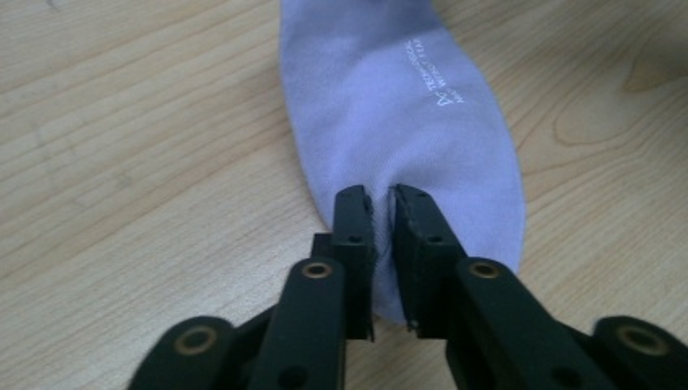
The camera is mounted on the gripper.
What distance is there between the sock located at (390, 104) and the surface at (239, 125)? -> 0.058 meters
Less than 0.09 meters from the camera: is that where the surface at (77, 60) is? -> no
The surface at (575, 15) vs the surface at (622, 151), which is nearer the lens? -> the surface at (622, 151)
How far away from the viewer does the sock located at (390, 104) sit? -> 0.114 meters
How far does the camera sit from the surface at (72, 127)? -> 0.130 meters
